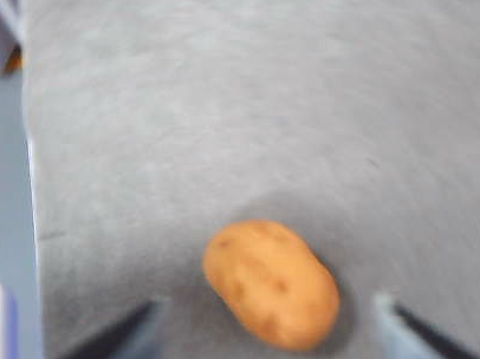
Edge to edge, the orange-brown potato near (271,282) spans 5.9 centimeters.
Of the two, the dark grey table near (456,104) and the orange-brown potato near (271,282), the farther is the dark grey table.
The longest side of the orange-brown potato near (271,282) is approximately 8.9 centimeters.
